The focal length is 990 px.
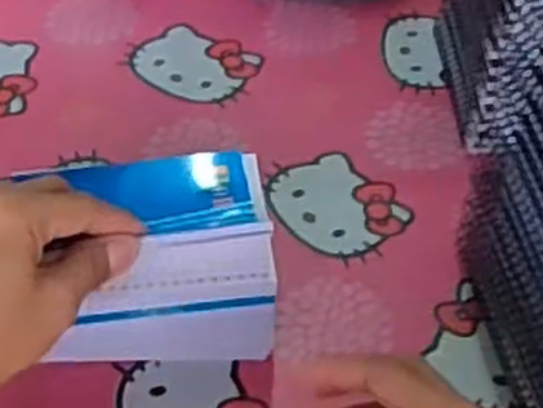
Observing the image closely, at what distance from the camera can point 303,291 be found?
1.902ft

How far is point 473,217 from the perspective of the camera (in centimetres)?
56.8

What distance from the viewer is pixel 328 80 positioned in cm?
69.8

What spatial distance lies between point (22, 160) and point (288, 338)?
0.216 meters

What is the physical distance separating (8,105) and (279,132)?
0.609ft

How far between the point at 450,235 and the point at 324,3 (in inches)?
9.49

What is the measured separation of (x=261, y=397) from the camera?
1.750 feet

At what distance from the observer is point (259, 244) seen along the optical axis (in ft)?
1.638

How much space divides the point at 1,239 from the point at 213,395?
0.172 m

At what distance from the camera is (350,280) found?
0.587 metres

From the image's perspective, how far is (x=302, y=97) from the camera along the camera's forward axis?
68.5 centimetres

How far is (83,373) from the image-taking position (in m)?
0.538

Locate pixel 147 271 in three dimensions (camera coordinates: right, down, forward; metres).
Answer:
(-0.059, 0.032, 0.475)

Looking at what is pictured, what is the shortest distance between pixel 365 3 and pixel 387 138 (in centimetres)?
14.8

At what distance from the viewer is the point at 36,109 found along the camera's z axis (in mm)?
673

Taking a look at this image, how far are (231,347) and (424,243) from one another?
0.138m

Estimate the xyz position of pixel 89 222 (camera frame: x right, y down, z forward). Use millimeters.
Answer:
(-83, 8, 453)

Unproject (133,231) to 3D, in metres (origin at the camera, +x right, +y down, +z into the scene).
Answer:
(-0.066, 0.013, 0.477)
